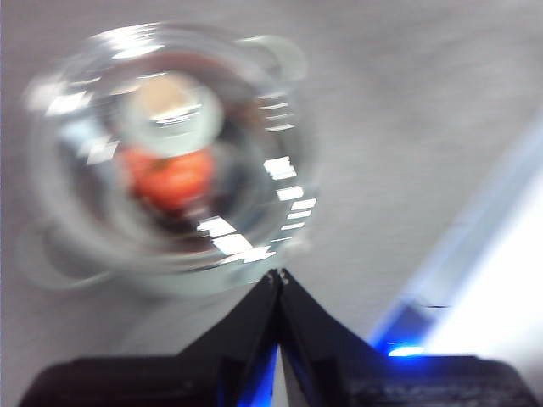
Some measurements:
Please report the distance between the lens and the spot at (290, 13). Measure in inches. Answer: ~23 inches
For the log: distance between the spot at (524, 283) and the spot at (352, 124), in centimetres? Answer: ~29 centimetres
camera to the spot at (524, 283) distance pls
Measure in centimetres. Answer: ~47 centimetres
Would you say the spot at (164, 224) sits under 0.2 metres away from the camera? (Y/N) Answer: N
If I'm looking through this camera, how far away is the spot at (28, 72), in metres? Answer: ~0.50 metres
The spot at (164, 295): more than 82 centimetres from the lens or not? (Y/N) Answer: N
